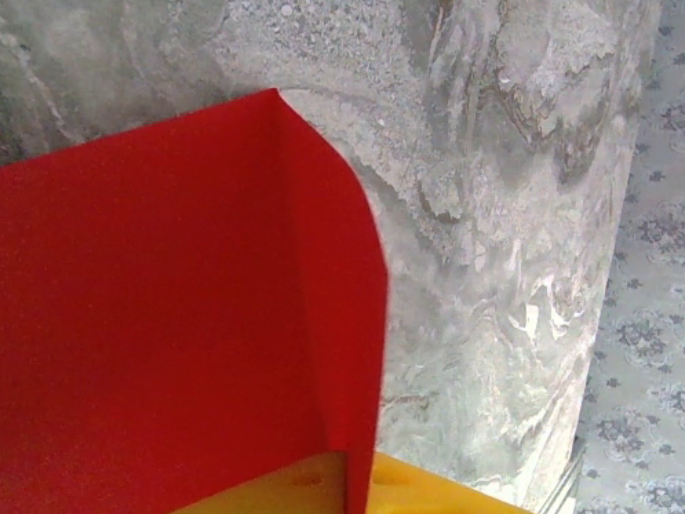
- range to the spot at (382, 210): 6.9 in
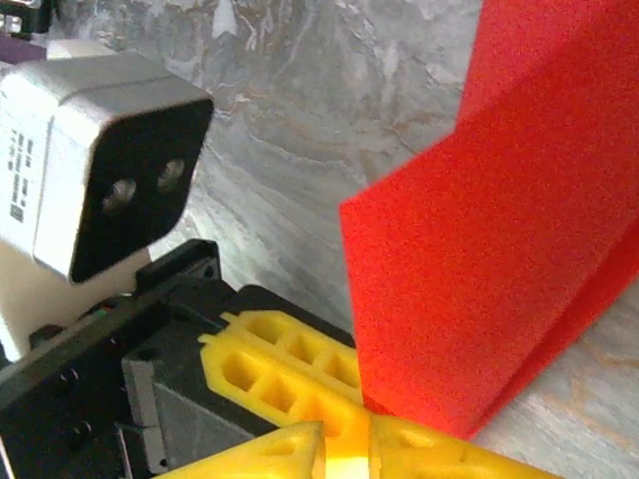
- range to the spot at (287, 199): 7.4 in
